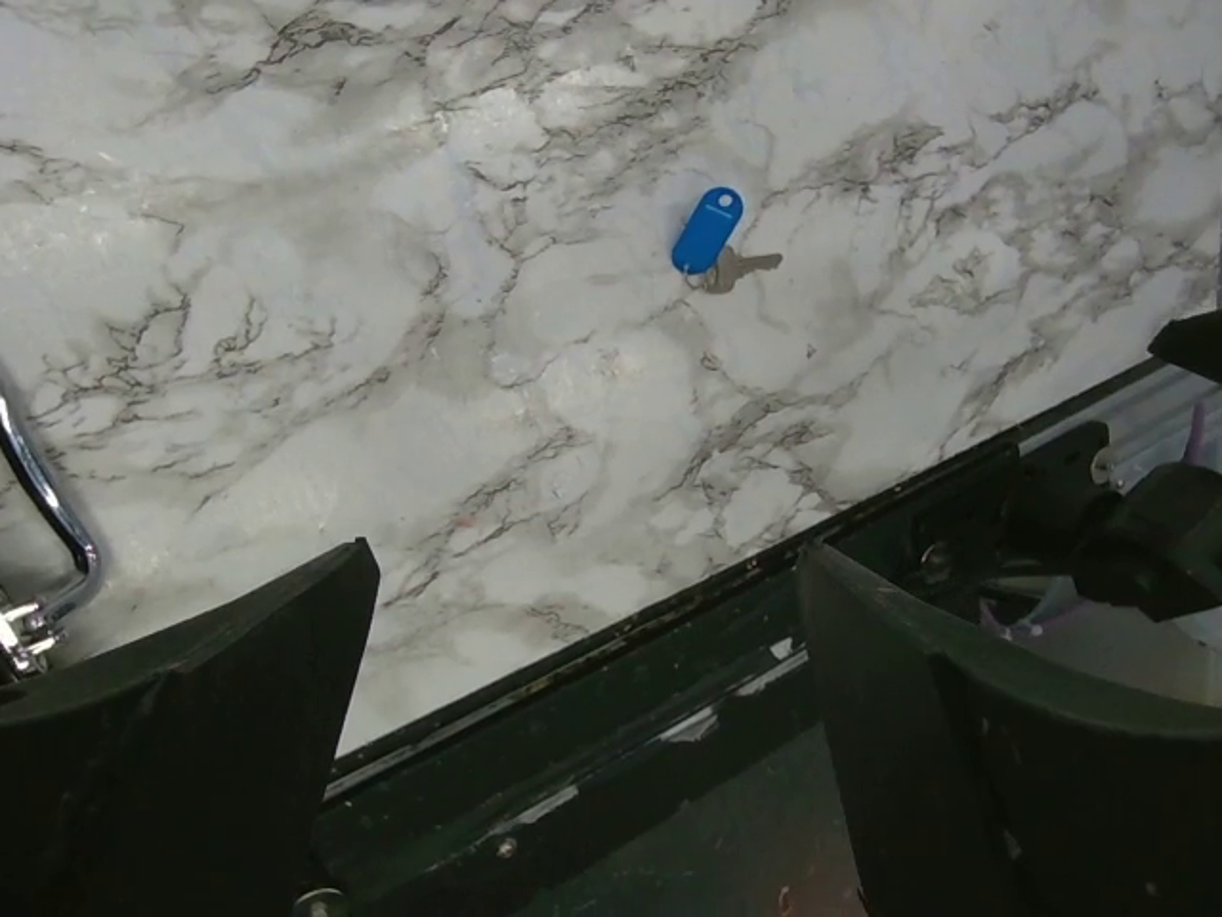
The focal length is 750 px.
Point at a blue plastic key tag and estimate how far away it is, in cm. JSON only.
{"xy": [718, 211], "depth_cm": 36.0}
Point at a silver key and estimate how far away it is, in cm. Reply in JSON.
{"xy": [732, 268], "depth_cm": 39.9}
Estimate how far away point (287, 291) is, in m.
0.309
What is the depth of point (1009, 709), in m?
0.071
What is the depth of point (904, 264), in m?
0.452
